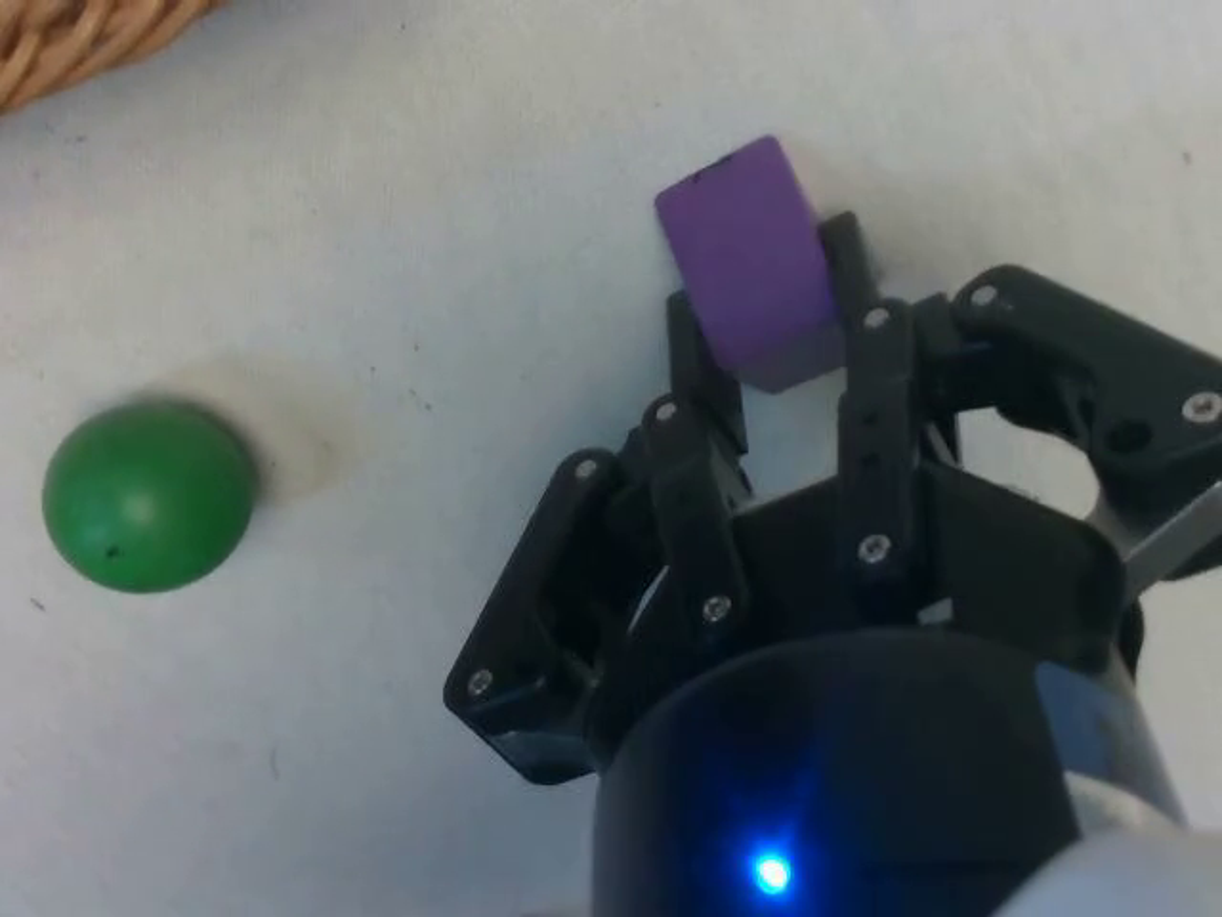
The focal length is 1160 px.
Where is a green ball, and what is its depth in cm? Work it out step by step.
Pixel: (149, 488)
Opposite edges: (149, 404), (149, 591)
Size in the image = 591 - 404 = 187 px
Actual size ≈ 4.1 cm
Distance from the camera = focal length · actual size / size in the image = 1160 · 4.1 / 187 = 25.4 cm
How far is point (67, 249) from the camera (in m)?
0.252
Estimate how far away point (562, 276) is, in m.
0.257
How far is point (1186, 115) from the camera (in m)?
0.237
